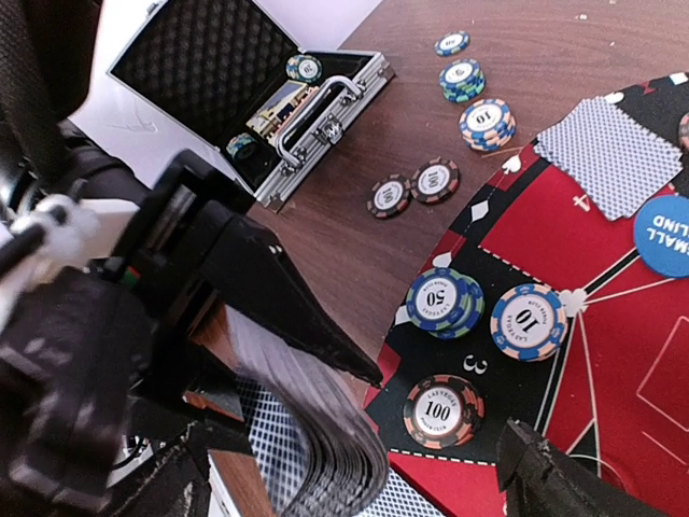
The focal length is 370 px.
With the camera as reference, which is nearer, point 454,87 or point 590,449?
point 590,449

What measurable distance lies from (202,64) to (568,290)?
1.649 ft

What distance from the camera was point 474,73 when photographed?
0.27 meters

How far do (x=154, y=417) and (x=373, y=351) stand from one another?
0.16 m

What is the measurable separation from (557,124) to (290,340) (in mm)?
226

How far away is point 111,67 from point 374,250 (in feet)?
1.33

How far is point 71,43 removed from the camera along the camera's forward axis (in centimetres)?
7.8

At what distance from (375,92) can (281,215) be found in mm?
166

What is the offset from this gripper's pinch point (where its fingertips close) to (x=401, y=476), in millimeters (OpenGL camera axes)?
(27, -70, -86)

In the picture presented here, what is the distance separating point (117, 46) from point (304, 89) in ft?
0.89

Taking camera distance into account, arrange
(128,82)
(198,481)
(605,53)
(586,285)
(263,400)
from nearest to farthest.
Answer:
(198,481)
(263,400)
(586,285)
(605,53)
(128,82)

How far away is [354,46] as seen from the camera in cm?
46.5

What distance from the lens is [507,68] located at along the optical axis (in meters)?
0.27

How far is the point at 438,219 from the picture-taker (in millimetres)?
250

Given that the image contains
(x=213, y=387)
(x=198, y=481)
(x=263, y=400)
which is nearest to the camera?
(x=198, y=481)

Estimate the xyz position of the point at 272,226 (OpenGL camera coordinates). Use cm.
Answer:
(-8.0, 3.0, -37.4)

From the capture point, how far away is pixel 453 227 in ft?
0.78

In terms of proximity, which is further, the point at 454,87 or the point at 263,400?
the point at 454,87

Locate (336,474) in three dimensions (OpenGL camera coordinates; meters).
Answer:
(-0.004, -0.057, -0.083)

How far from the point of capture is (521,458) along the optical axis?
77 millimetres

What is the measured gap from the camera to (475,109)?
25.0 centimetres

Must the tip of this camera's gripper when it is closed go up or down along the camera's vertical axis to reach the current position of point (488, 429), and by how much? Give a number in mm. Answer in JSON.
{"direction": "down", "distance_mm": 36}

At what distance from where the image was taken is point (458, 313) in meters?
0.20

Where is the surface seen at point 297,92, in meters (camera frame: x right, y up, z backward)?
(-0.068, 0.213, -0.443)

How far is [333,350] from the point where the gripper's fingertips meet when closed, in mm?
36

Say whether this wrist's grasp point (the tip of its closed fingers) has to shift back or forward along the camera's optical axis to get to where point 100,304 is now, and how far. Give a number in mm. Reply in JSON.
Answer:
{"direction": "back", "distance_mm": 37}
